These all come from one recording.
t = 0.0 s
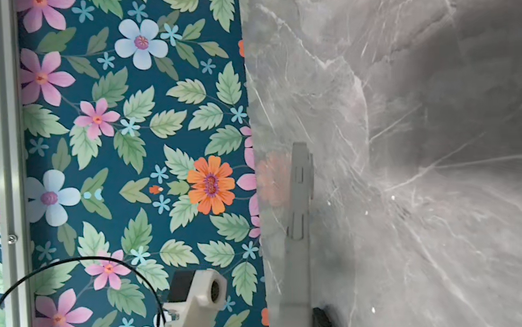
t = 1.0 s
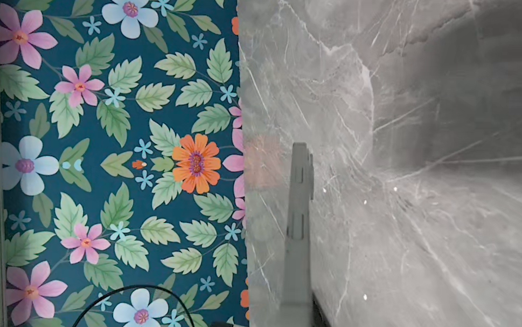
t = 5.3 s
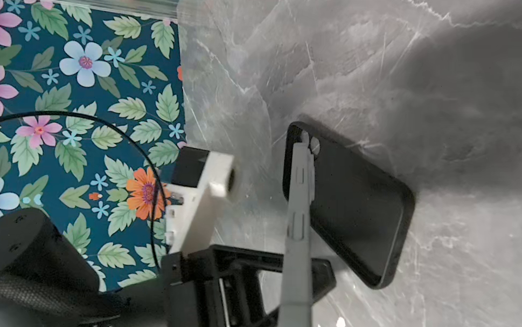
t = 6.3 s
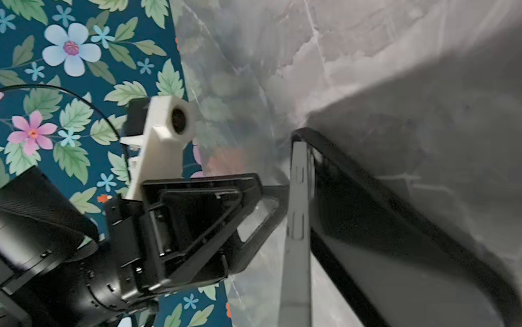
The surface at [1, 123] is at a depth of 26 inches.
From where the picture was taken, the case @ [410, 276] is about 6 inches away.
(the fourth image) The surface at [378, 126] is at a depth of 6 inches.
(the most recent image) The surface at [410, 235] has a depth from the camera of 6 inches.
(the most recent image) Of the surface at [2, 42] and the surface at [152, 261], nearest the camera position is the surface at [152, 261].
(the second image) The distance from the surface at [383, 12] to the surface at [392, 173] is 4 inches.
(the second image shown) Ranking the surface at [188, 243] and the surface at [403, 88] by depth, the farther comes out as the surface at [188, 243].
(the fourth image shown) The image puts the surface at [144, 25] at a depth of 29 inches.
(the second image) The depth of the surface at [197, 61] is 28 inches.
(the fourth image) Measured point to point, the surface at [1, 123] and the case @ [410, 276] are 28 inches apart.
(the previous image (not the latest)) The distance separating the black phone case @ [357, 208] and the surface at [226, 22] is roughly 14 inches.
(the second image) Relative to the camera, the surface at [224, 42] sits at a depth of 28 inches.
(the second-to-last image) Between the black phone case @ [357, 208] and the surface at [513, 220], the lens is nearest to the surface at [513, 220].
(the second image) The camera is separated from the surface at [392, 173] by 10 inches.
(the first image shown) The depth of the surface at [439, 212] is 8 inches.
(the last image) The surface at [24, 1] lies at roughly 26 inches from the camera.
